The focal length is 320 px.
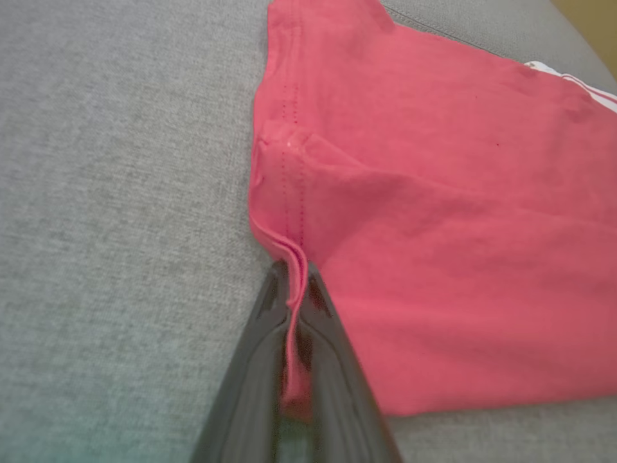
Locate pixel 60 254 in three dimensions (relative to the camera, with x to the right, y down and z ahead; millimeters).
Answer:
(-66, 6, 78)

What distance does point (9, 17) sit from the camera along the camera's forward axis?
0.378 feet

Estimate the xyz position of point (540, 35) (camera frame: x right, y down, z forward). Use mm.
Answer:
(351, -297, 487)

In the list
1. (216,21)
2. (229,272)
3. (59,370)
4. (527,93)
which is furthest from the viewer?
(527,93)

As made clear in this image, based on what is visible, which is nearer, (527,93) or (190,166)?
(190,166)

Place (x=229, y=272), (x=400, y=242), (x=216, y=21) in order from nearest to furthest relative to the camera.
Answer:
1. (x=229, y=272)
2. (x=400, y=242)
3. (x=216, y=21)

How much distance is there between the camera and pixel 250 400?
59 millimetres

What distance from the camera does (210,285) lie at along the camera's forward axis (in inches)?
3.46

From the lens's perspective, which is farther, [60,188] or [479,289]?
[479,289]

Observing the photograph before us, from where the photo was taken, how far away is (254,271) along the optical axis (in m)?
0.094

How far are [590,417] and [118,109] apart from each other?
0.201 meters

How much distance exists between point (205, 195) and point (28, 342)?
6.0 cm

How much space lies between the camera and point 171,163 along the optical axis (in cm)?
10.3

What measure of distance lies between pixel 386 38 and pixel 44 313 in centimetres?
22.6

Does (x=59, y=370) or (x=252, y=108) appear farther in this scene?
(x=252, y=108)

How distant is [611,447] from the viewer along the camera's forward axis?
0.352 feet

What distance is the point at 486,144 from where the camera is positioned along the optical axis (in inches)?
6.93

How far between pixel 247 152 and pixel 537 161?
0.167 m

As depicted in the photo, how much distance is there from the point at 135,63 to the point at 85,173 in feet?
0.189

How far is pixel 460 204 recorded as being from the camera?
12.9 centimetres

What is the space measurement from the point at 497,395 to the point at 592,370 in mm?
45

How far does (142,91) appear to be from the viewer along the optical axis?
0.115 metres

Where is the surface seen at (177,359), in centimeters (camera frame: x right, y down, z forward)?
(-3.3, 3.3, 7.6)
